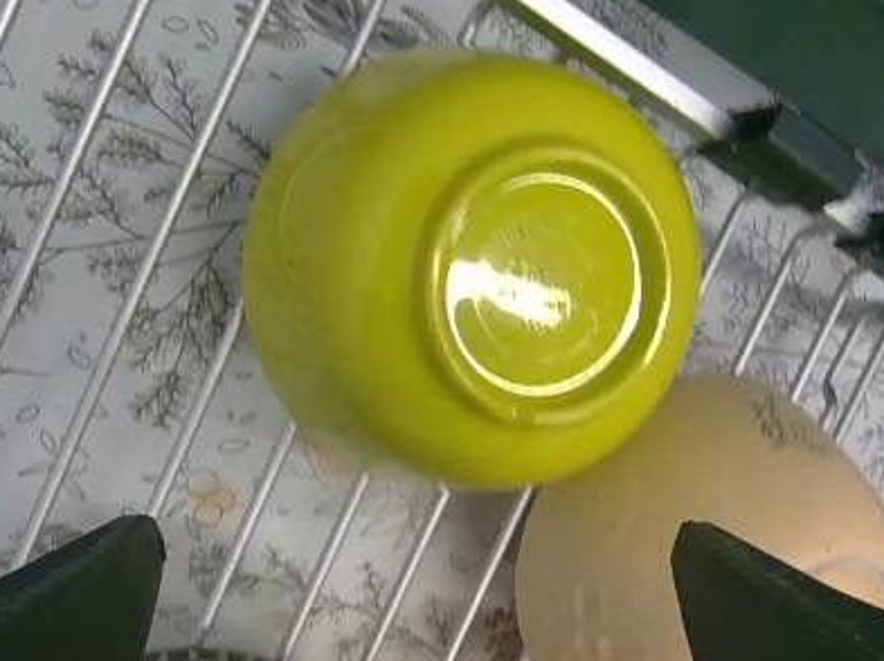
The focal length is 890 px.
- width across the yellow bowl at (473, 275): 10.2cm
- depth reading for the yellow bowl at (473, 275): 17.7cm
